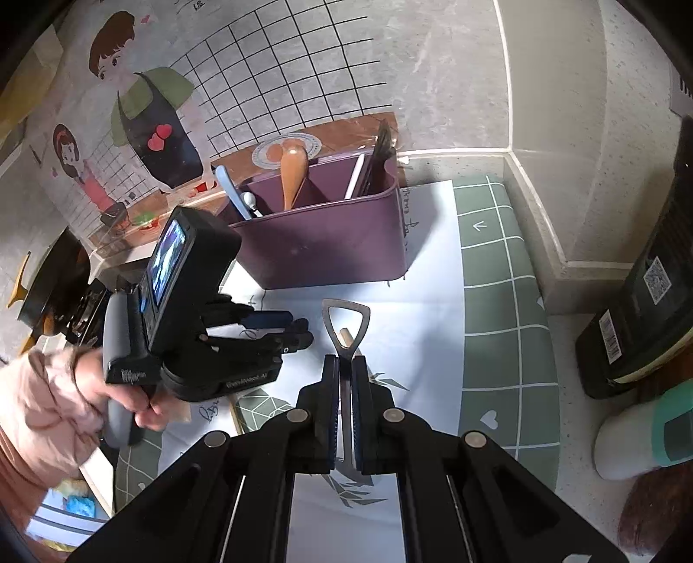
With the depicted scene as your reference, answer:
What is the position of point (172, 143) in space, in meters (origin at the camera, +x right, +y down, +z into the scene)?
(-0.303, -0.265, 0.337)

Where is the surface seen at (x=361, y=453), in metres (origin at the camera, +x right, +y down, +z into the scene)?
(0.005, 0.046, 0.067)

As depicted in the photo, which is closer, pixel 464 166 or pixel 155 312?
pixel 155 312

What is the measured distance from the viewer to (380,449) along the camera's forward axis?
68 mm

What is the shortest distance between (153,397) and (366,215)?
0.200 m

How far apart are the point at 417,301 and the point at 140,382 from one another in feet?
0.755

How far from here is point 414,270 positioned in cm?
26.5

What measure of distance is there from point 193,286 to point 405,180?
1.004 feet

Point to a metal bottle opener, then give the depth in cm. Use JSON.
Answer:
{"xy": [347, 321], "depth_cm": 25.6}

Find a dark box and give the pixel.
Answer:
[641,312]

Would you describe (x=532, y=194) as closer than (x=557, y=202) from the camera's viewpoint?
No

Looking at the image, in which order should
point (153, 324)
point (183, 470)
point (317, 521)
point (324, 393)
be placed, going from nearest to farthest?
point (183, 470) < point (324, 393) < point (153, 324) < point (317, 521)

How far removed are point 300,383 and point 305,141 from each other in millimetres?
310

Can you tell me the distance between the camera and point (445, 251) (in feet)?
0.865

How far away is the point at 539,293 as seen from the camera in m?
0.185

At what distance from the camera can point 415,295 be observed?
0.249 m

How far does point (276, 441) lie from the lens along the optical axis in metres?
0.066

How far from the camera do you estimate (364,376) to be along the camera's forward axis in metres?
0.103

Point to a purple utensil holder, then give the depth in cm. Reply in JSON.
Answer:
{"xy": [338, 243], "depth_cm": 23.2}

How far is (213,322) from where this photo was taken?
21.3cm

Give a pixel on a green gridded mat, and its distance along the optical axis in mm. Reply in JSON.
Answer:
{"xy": [498, 303], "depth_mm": 204}
